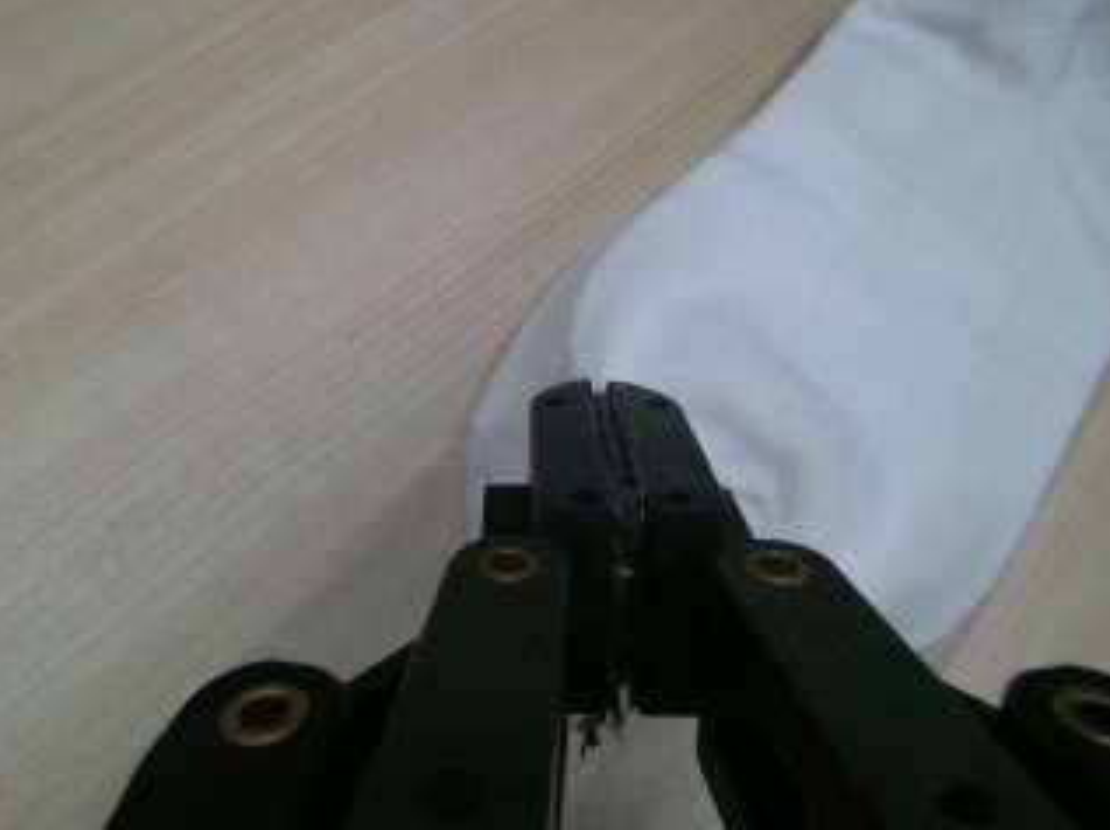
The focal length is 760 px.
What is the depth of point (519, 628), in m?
0.061
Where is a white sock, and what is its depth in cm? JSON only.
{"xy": [866, 292], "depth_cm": 14.1}
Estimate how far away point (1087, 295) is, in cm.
16.0
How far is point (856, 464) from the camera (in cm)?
11.9
